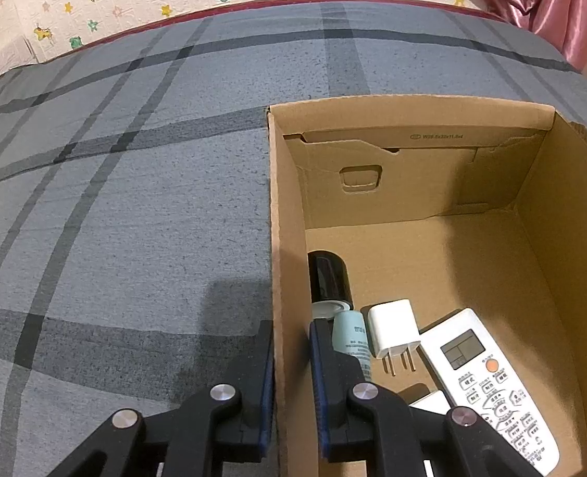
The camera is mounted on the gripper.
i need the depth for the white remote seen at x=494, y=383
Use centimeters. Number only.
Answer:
15.4
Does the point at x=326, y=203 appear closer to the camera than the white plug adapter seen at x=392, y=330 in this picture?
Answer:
no
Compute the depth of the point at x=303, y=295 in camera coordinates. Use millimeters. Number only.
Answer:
153
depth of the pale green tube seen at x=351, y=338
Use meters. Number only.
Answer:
0.184
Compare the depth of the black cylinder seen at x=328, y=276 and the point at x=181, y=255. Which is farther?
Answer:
point at x=181, y=255
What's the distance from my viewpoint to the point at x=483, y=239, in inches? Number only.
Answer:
9.4
